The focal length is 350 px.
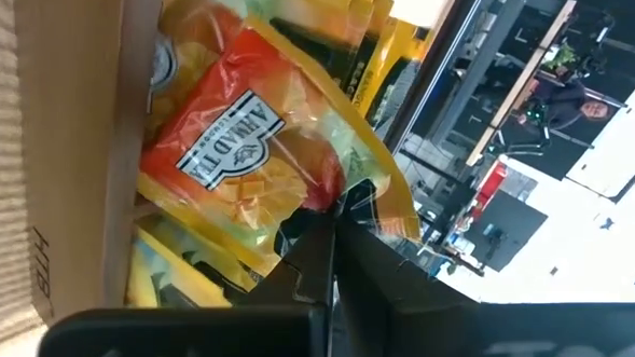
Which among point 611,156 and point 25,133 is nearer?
point 25,133

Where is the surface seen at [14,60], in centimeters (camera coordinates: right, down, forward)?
(-8.4, -3.3, 9.4)

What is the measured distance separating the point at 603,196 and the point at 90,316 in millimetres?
3569

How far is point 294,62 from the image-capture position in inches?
3.55

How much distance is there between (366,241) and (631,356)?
53 millimetres

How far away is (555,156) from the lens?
2.769 m

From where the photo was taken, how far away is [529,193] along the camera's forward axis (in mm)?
3027

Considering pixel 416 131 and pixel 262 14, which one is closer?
pixel 262 14

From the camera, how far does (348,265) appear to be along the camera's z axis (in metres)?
0.088

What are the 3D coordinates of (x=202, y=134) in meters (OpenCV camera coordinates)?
(-0.031, -0.012, 0.093)

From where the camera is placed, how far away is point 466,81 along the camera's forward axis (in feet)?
8.361

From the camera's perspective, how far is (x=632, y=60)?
240.6 centimetres

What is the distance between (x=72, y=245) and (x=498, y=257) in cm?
349.8

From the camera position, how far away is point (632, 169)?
2653 mm

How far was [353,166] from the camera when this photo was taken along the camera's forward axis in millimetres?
98

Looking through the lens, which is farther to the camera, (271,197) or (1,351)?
(1,351)

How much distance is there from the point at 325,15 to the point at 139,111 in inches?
2.07
